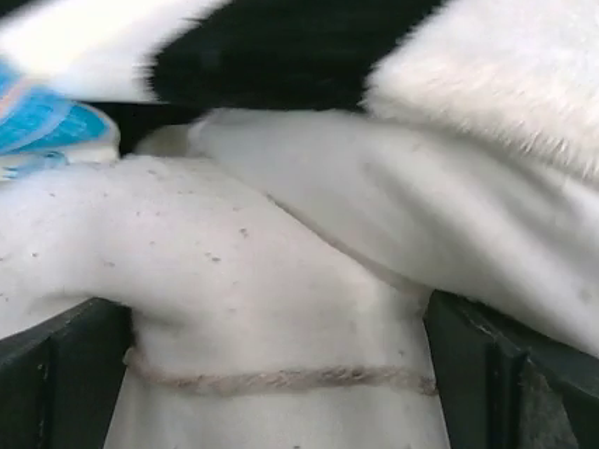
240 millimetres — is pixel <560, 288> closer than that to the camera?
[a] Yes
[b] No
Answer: [a]
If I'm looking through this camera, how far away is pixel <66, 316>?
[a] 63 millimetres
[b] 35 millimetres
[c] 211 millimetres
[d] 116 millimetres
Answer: [d]
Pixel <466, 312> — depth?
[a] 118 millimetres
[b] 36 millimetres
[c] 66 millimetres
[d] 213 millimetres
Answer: [a]
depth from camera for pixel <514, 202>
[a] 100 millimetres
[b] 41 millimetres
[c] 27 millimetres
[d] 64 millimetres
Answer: [a]
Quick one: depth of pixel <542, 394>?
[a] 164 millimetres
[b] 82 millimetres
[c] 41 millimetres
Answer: [b]
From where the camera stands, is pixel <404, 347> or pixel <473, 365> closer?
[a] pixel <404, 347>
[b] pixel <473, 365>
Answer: [b]
